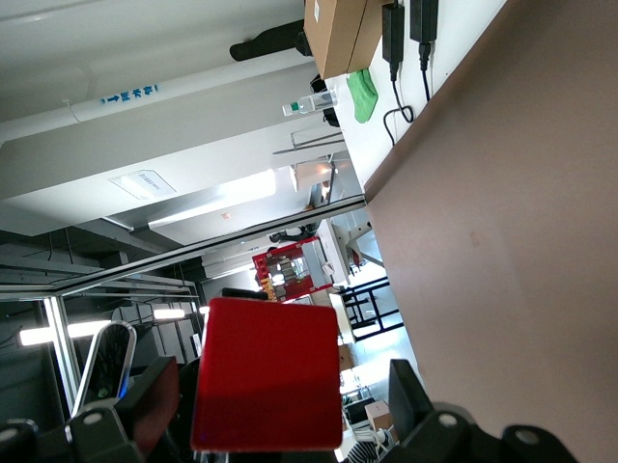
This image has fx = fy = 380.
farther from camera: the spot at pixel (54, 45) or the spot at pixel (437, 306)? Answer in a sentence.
From the camera's viewpoint, the farther of the spot at pixel (54, 45) and the spot at pixel (437, 306) is the spot at pixel (54, 45).
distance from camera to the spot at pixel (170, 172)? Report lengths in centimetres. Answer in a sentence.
The spot at pixel (170, 172) is at a depth of 289.4 centimetres.
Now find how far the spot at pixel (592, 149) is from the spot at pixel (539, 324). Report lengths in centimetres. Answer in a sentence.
The distance from the spot at pixel (539, 324) to the spot at pixel (592, 149) is 30.8 centimetres.
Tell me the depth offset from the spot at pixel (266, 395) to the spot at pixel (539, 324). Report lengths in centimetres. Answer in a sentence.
The front-to-back separation from the spot at pixel (266, 395) back to the spot at pixel (539, 324) is 46.0 centimetres.
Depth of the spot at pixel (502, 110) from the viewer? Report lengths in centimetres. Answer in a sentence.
Seen from the camera, the spot at pixel (502, 110) lies at a depth of 53.9 centimetres.
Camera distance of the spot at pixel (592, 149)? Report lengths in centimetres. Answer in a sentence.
From where the picture was taken, the spot at pixel (592, 149) is about 41.5 centimetres away.
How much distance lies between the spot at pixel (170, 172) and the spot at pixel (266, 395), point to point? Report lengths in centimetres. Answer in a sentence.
From the spot at pixel (170, 172) to the spot at pixel (266, 395) it is 300.7 centimetres.
